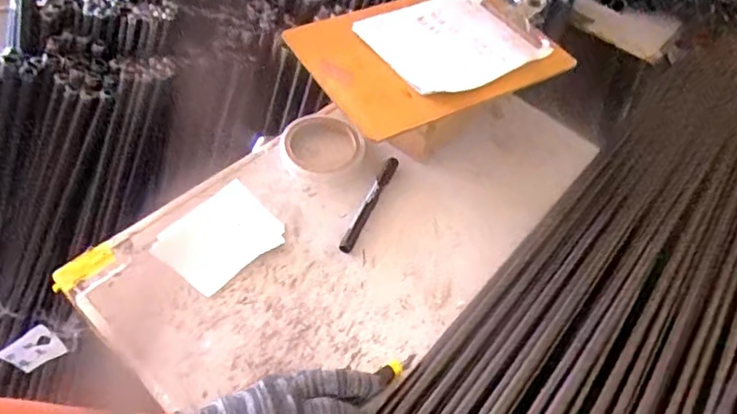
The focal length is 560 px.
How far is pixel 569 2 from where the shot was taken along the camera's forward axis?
2.857ft

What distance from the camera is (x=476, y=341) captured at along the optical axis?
518 millimetres

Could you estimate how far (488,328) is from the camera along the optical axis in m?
0.526

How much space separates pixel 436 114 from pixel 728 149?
1.300 ft

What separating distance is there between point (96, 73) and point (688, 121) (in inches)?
31.81

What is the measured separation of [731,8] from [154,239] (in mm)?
874

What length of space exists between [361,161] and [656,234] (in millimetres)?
330

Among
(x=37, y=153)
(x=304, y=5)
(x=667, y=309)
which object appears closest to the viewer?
(x=667, y=309)

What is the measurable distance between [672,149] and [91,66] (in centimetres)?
78.6

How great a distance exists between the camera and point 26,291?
3.282ft

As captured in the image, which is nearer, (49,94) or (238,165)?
(238,165)

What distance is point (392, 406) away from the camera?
485 millimetres

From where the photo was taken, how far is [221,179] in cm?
62.1

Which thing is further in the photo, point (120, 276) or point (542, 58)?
point (542, 58)

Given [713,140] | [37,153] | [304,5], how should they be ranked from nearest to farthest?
[713,140] < [37,153] < [304,5]

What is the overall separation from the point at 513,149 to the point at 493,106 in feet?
0.202

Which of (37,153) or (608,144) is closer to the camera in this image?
(608,144)

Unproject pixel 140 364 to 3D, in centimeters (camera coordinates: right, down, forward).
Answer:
(-20.3, 14.0, 49.9)

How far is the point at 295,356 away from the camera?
1.694ft

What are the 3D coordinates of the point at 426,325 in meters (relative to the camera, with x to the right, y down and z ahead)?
(0.057, 0.116, 0.549)

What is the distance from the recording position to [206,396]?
0.486 metres

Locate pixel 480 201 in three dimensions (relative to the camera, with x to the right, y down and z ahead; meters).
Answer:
(0.132, -0.006, 0.656)

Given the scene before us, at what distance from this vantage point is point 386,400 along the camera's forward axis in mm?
490
